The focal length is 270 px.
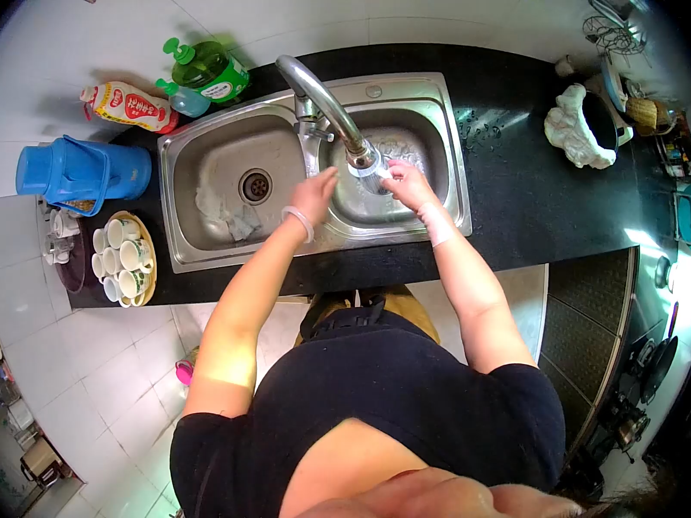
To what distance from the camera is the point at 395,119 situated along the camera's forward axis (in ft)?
1.996

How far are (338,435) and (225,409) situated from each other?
11.8 cm

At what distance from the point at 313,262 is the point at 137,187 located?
546 mm

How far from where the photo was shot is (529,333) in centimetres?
134.5

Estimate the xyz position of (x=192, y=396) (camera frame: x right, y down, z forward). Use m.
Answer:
(-0.164, 0.149, 0.223)

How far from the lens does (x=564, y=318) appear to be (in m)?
1.088

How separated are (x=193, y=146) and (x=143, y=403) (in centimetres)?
144.5

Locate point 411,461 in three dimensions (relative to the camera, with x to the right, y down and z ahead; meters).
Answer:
(0.054, 0.156, 0.157)

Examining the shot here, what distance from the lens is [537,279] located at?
4.070 ft

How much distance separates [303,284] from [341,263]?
99mm

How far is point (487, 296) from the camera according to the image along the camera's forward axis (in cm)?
34.0

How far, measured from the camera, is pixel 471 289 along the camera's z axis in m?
0.353

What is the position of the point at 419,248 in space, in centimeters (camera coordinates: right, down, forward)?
(16.1, -2.3, 56.3)

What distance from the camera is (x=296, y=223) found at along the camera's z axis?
411 millimetres

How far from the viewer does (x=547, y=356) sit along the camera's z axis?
1222 millimetres

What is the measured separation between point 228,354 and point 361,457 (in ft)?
0.664

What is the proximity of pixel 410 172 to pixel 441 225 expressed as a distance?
104mm

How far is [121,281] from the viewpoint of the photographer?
0.560 m
